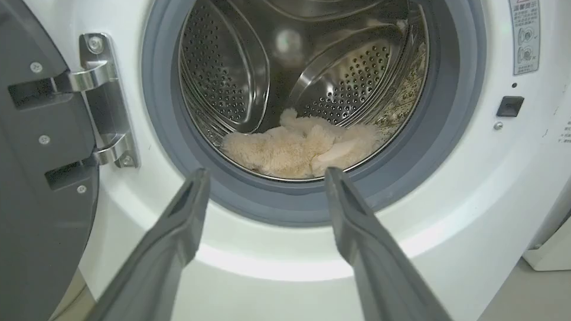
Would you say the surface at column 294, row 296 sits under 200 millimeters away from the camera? no
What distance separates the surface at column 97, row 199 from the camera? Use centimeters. 29.0 centimeters
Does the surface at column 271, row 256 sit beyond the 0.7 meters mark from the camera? no
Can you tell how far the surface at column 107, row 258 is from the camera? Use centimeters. 36.8 centimeters
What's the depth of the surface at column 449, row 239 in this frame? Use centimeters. 37.1 centimeters
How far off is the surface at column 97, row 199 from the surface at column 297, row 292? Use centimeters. 28.7 centimeters
